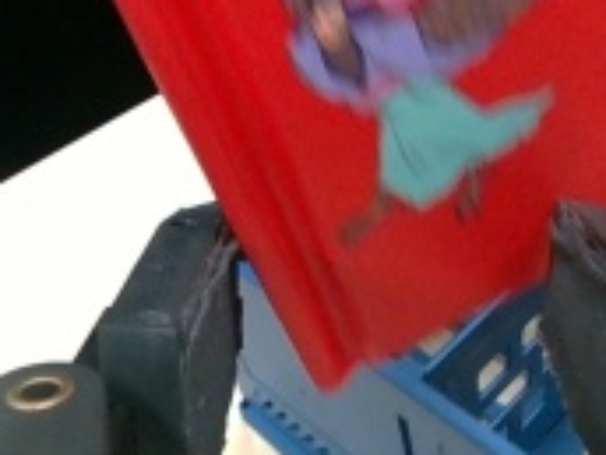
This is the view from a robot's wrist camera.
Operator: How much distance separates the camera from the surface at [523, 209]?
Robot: 10.4 centimetres
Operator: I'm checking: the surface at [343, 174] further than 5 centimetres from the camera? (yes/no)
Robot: Yes
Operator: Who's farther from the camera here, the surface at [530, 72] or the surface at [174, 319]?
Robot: The surface at [530, 72]
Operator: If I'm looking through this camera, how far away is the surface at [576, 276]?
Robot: 8.8 centimetres
